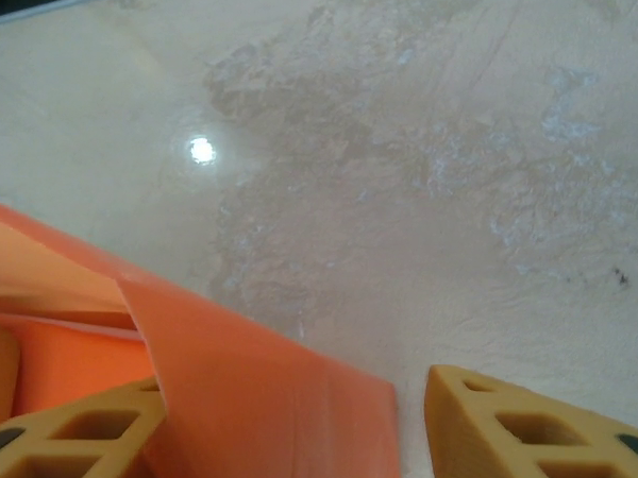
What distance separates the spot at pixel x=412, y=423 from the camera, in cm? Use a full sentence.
Relative to the camera, the spot at pixel x=412, y=423 sits at a depth of 23.1 centimeters.
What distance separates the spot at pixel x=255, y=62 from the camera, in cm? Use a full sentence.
Relative to the camera, the spot at pixel x=255, y=62 sits at a depth of 36.3 centimeters.
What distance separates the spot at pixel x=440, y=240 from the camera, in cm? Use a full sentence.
Relative to the camera, the spot at pixel x=440, y=240 sits at a depth of 26.1 centimeters.
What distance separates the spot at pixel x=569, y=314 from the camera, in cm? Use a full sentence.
Relative to the camera, the spot at pixel x=569, y=314 sits at a depth of 22.6 centimeters.
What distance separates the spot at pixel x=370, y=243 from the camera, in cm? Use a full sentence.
Relative to the camera, the spot at pixel x=370, y=243 sits at a depth of 27.4 centimeters.
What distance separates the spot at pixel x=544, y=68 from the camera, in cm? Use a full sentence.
Relative to the camera, the spot at pixel x=544, y=68 sits at a depth of 27.9 centimeters.
